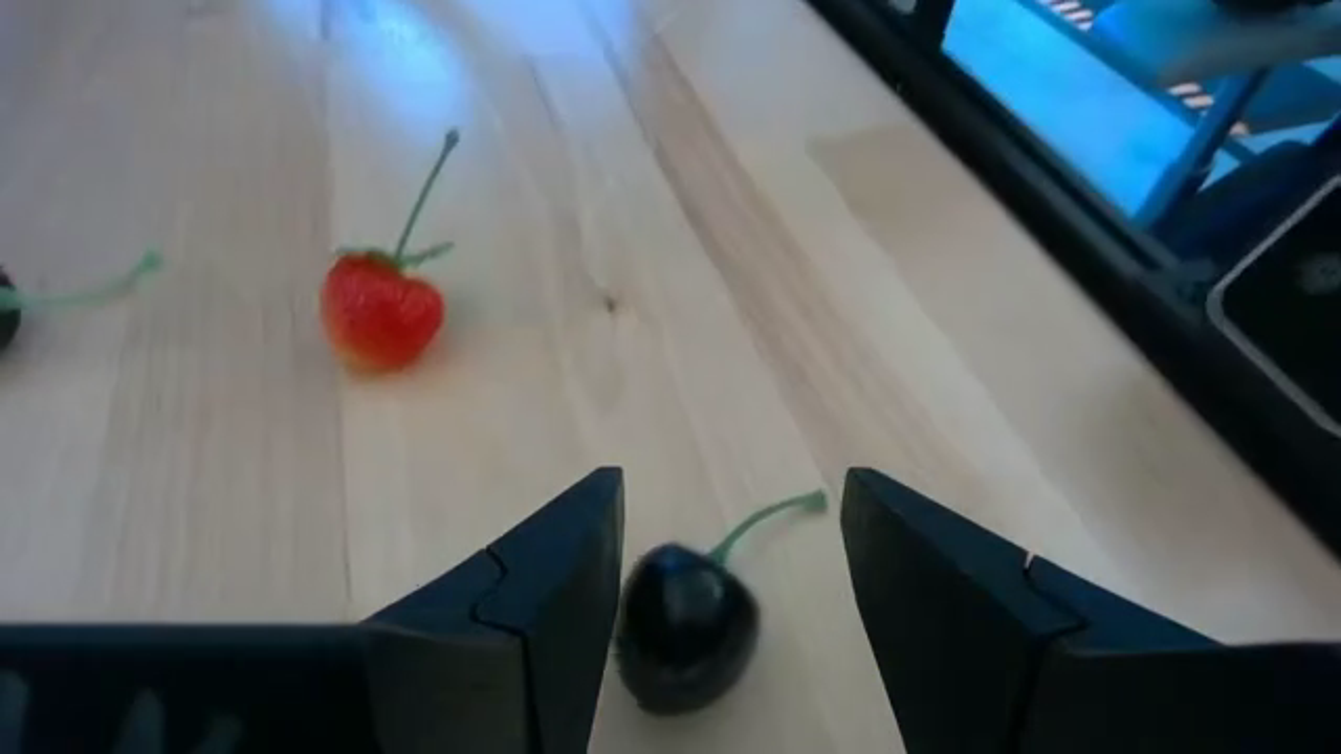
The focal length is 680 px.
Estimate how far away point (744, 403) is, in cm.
15.8
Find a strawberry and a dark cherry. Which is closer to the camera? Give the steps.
Strawberry: pixel (384, 306), depth ≈ 15.2 cm
Dark cherry: pixel (686, 635), depth ≈ 10.5 cm
Compare the depths: 10.5 < 15.2
Answer: dark cherry
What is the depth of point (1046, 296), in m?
0.182
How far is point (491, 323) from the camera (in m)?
0.173
